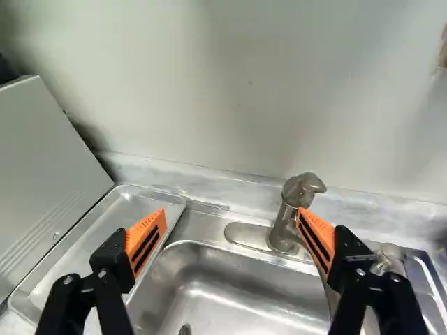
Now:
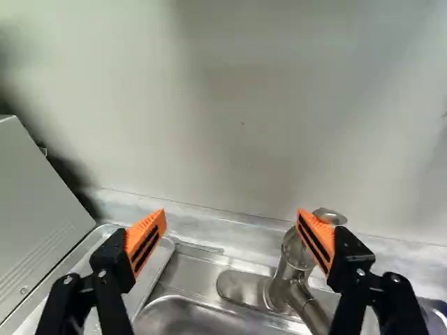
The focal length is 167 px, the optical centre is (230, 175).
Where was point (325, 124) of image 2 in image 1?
[325, 82]
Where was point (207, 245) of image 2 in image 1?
[215, 202]
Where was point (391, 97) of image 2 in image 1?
[385, 54]
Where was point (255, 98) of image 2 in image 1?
[263, 57]
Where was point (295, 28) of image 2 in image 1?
out of view
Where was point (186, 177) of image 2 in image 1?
[196, 139]
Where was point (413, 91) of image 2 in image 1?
[404, 49]
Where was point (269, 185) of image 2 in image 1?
[272, 145]
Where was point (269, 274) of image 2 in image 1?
[270, 225]
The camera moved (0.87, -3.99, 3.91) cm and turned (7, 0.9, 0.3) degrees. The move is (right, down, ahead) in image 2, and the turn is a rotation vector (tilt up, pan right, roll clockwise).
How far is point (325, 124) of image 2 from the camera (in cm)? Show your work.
In image 1: (325, 82)
Lens distortion: small
With the camera's turn undone = (325, 82) rotated by (-7, -0.9, -0.3) degrees = (316, 107)
Parallax in y = 107 - 124 = -17 px
Pixels from centre = 107 - 175 = -68 px
Depth = (focal length · move down - pixels from centre · move ahead) / parallax = (167 · (-3.99) - (-68) · 3.91) / (-17) = (-666.33 - (-265.88)) / (-17) = -400.45 / (-17) = 23.6 cm
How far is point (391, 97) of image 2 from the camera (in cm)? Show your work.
In image 1: (385, 54)
Lens distortion: too large to triangulate
Depth ≈ 19.0 cm
